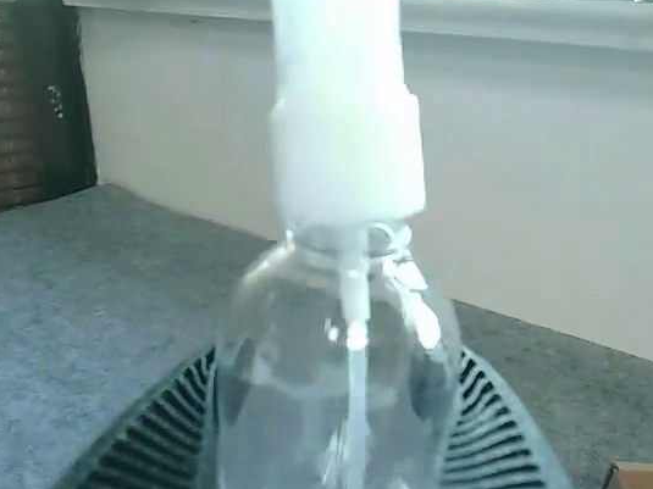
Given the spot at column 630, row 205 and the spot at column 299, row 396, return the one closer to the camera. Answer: Between the spot at column 630, row 205 and the spot at column 299, row 396, the one that comes first in depth is the spot at column 299, row 396.
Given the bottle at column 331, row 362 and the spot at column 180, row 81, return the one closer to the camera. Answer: Between the bottle at column 331, row 362 and the spot at column 180, row 81, the one that comes first in depth is the bottle at column 331, row 362.
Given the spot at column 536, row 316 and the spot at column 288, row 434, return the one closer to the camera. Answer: Between the spot at column 536, row 316 and the spot at column 288, row 434, the one that comes first in depth is the spot at column 288, row 434.
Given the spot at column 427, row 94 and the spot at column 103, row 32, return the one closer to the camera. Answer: Between the spot at column 427, row 94 and the spot at column 103, row 32, the one that comes first in depth is the spot at column 427, row 94.
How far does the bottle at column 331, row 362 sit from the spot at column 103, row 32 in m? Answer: A string stretched from the spot at column 103, row 32 to the bottle at column 331, row 362 would measure 0.697 m.
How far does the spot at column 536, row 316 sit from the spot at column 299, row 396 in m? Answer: The estimated distance from the spot at column 536, row 316 to the spot at column 299, row 396 is 0.440 m.
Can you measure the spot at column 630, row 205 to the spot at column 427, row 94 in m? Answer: From the spot at column 630, row 205 to the spot at column 427, row 94 it is 0.183 m.
